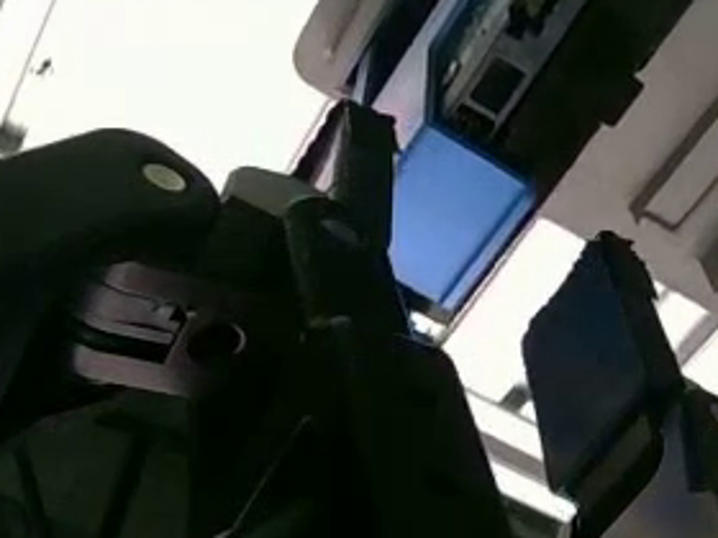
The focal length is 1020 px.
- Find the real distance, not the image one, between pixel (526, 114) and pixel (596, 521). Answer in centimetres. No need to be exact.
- Around 7 centimetres, point to point.
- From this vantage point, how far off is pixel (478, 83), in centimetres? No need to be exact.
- It's roughly 16 centimetres from the lens.
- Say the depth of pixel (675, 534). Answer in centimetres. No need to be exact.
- Approximately 10 centimetres.
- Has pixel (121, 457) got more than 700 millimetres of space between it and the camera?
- yes
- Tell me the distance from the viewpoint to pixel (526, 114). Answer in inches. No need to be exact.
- That's 6 inches.
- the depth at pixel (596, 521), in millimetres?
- 120 millimetres from the camera.
